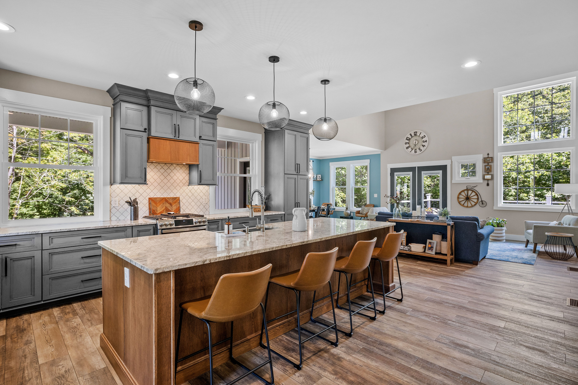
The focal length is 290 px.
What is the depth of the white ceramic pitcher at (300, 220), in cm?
287.7
